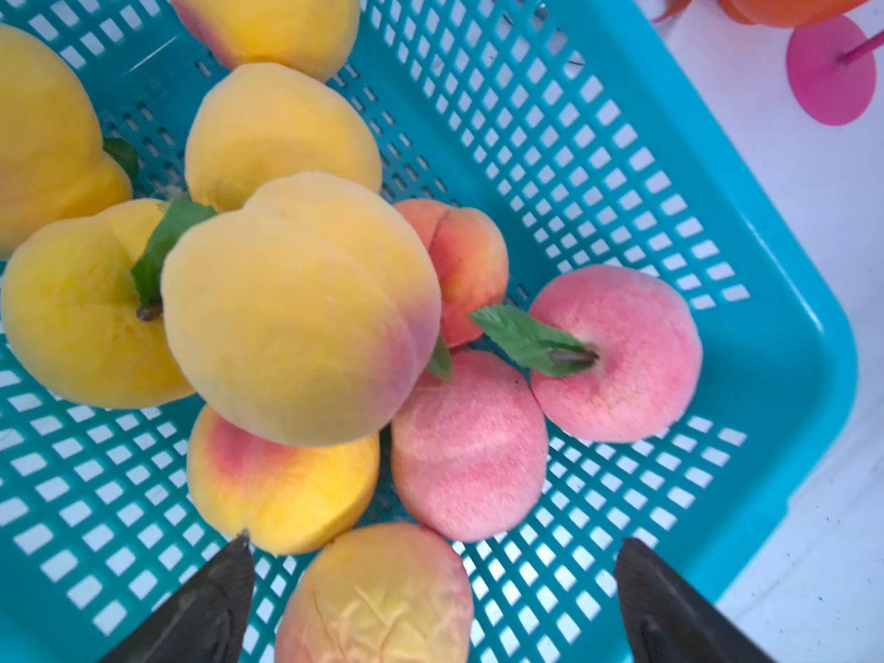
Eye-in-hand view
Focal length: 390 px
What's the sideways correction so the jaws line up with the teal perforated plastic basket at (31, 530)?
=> 11.8 centimetres left
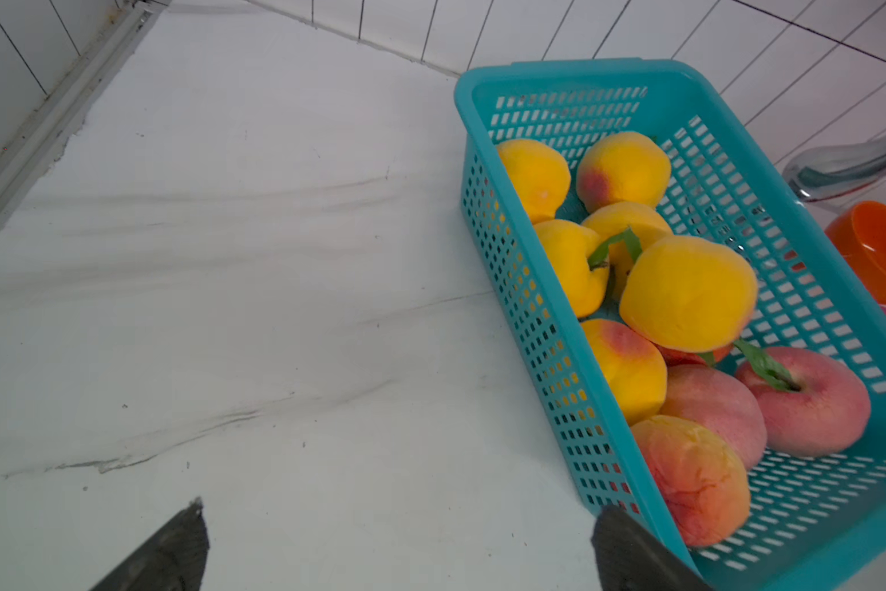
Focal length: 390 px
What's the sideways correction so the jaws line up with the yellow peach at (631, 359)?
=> 16.2 centimetres right
